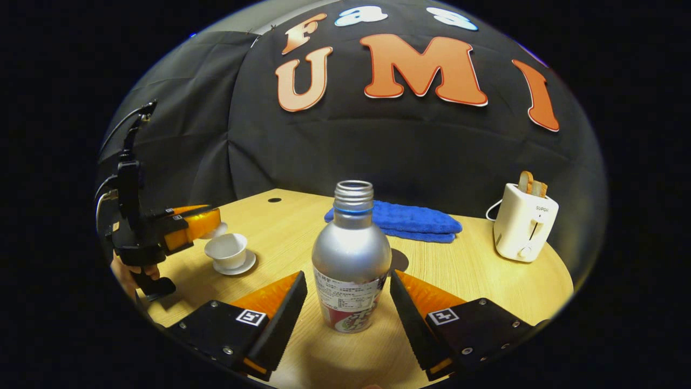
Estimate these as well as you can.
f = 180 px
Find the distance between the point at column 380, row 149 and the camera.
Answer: 449 mm
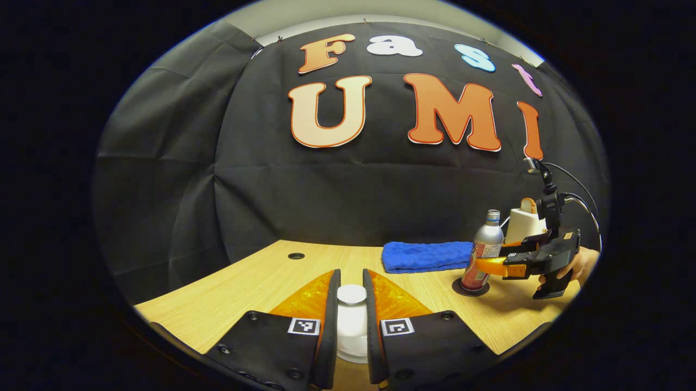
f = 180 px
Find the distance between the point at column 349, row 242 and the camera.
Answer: 595 mm
